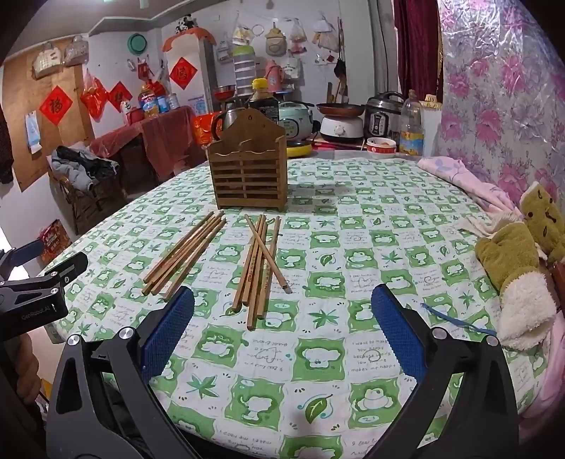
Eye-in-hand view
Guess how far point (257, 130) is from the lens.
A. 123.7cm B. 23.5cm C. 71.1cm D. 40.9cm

D.

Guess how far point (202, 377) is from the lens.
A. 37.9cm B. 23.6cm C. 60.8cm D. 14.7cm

D.

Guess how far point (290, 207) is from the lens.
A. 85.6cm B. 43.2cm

B.

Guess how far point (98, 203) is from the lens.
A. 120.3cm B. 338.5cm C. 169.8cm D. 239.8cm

C.

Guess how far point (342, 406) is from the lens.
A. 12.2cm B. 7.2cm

A.

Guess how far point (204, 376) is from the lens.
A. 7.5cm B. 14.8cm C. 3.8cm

B.

